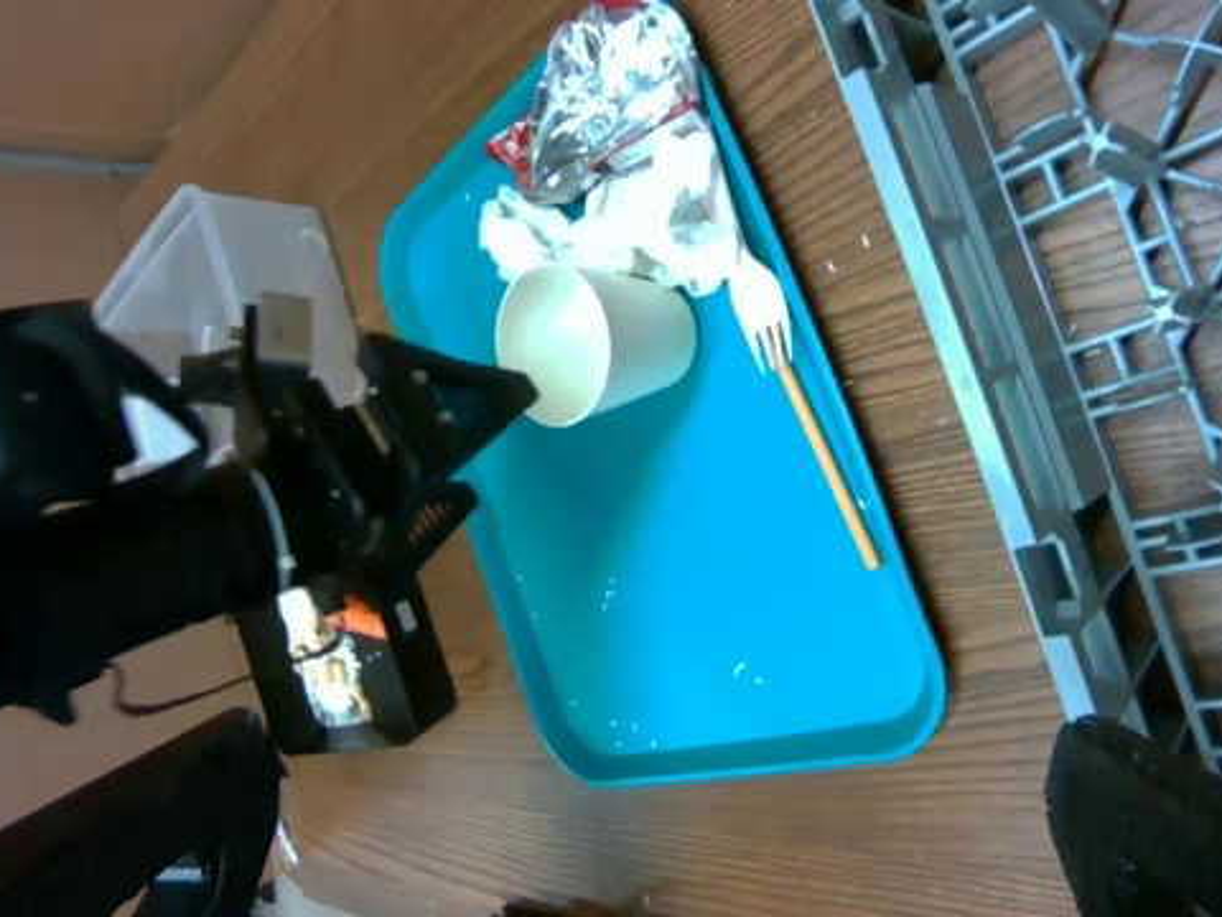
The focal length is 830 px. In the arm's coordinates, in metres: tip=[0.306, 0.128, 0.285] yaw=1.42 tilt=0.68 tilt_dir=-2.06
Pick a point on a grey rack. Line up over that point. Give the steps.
Grey rack: pixel (1202, 332)
Going straight down, the gripper lands at: (1118, 420)
Error right in the image: about 0.023 m
Error up in the image: about 0.035 m
Image right, in the arm's axes = (cos(yaw), sin(yaw)) = (cos(1.42), sin(1.42)) = (0.150, 0.989)
Image up, in the arm's axes = (-sin(yaw), cos(yaw)) = (-0.989, 0.150)
Move = error right * image right + error up * image up = 0.023 * (0.150, 0.989) + 0.035 * (-0.989, 0.150) = (-0.031, 0.028) m
Target = tip + move = (0.306, 0.128) + (-0.031, 0.028) = (0.275, 0.156) m
Length of the move = sqrt((-0.031)^2 + 0.028^2) = 0.042 m
Lined up before the move (within 0.02 m)? 0.042 >= 0.02, so no
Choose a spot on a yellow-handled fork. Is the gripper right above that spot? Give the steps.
Yellow-handled fork: pixel (818, 447)
Going straight down, the gripper lands at: (1118, 420)
Error right in the image: about -0.127 m
Error up in the image: about -0.027 m
Image right, in the arm's axes = (cos(yaw), sin(yaw)) = (cos(1.42), sin(1.42)) = (0.150, 0.989)
Image up, in the arm's axes = (-sin(yaw), cos(yaw)) = (-0.989, 0.150)
Move = error right * image right + error up * image up = -0.127 * (0.150, 0.989) + (-0.027) * (-0.989, 0.150) = (0.008, -0.130) m
Target = tip + move = (0.306, 0.128) + (0.008, -0.130) = (0.314, -0.002) m
Length of the move = sqrt(0.008^2 + (-0.130)^2) = 0.130 m
Lined up (within 0.02 m)? 0.130 >= 0.02, so no
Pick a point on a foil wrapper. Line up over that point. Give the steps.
Foil wrapper: pixel (607, 75)
Going straight down, the gripper lands at: (1118, 420)
Error right in the image: about -0.233 m
Error up in the image: about 0.149 m
Image right, in the arm's axes = (cos(yaw), sin(yaw)) = (cos(1.42), sin(1.42)) = (0.150, 0.989)
Image up, in the arm's axes = (-sin(yaw), cos(yaw)) = (-0.989, 0.150)
Move = error right * image right + error up * image up = -0.233 * (0.150, 0.989) + 0.149 * (-0.989, 0.150) = (-0.182, -0.208) m
Target = tip + move = (0.306, 0.128) + (-0.182, -0.208) = (0.124, -0.080) m
Length of the move = sqrt((-0.182)^2 + (-0.208)^2) = 0.276 m
Lined up before the move (within 0.02 m)? 0.276 >= 0.02, so no
